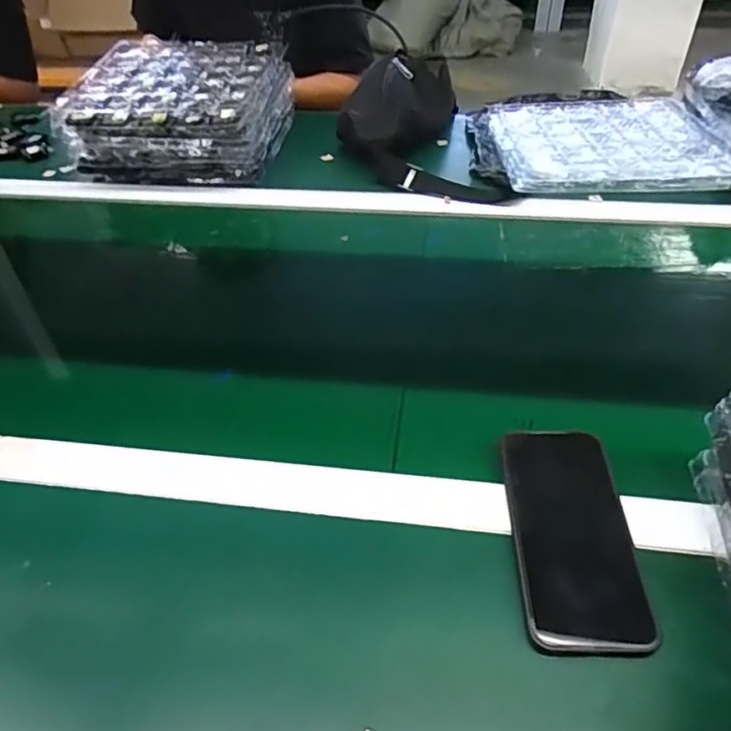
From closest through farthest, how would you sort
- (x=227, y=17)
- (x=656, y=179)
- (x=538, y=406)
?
1. (x=538, y=406)
2. (x=656, y=179)
3. (x=227, y=17)

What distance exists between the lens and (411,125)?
829 mm

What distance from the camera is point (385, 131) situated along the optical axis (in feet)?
2.582

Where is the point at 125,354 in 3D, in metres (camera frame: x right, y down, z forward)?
(-0.464, -0.022, 1.127)

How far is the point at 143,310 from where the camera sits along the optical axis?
1.118 meters

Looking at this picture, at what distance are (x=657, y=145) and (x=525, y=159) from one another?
0.179m

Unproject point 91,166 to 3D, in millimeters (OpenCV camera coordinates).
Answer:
(-385, -279, 822)

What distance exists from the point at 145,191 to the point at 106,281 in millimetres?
269

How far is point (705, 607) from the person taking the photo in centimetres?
36.8

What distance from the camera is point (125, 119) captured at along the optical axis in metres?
0.741

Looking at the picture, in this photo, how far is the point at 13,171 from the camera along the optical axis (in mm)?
885

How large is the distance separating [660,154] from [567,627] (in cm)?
60.3

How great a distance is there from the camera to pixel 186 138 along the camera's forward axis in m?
0.755

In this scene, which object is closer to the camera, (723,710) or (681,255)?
(723,710)

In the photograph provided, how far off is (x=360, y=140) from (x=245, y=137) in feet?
0.502

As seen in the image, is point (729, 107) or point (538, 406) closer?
point (538, 406)

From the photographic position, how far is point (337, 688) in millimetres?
362

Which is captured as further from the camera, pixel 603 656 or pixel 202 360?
pixel 202 360

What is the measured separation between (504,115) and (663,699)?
29.91 inches

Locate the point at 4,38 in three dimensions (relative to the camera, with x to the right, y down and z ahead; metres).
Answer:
(-0.637, -0.578, 1.032)

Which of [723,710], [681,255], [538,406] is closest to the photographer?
[723,710]

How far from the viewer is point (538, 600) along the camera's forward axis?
37.2 cm

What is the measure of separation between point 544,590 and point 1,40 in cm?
123.7
